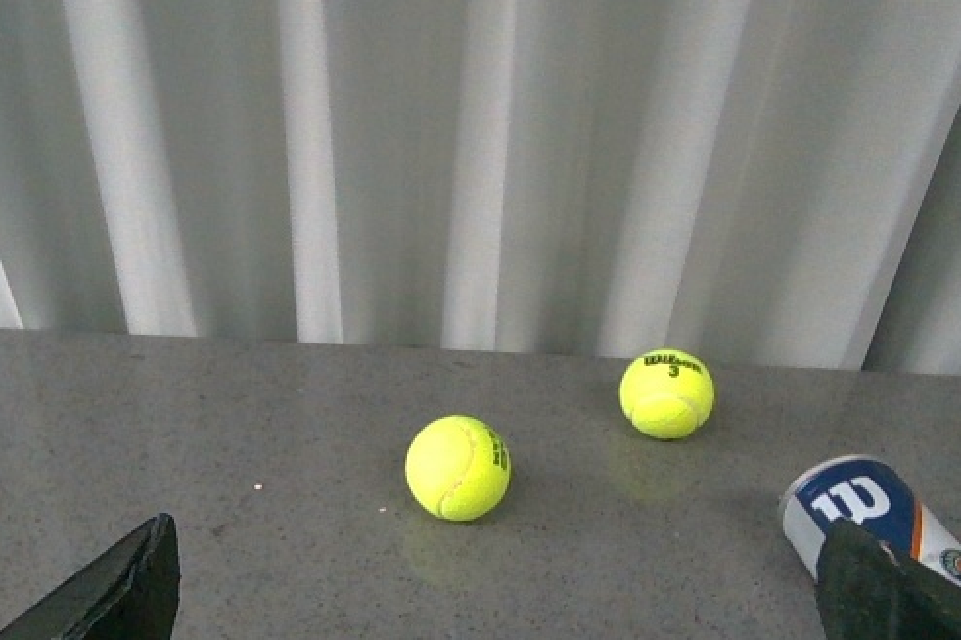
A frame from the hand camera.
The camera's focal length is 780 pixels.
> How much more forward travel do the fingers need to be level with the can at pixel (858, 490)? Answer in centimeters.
25.9 centimeters.
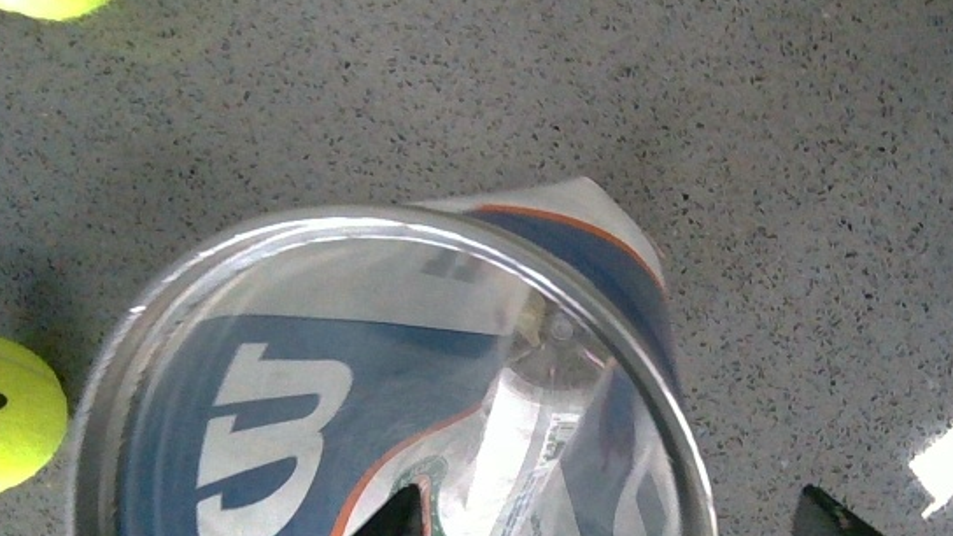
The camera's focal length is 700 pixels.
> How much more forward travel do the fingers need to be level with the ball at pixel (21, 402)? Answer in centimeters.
15.1 centimeters.
